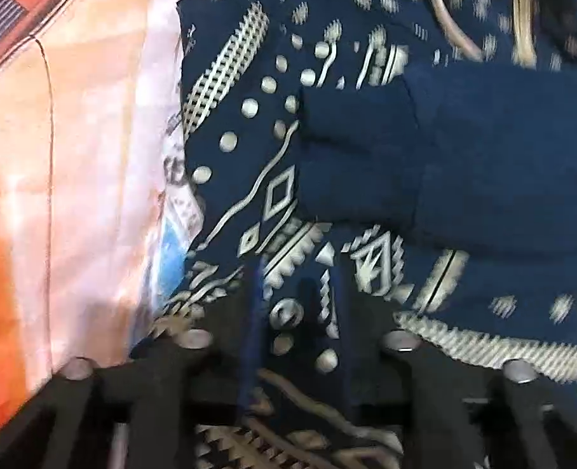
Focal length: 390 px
- point x=339, y=168 z-depth: 187 millimetres
- point x=155, y=32 z-depth: 175 millimetres
- point x=407, y=377 z-depth: 73 millimetres
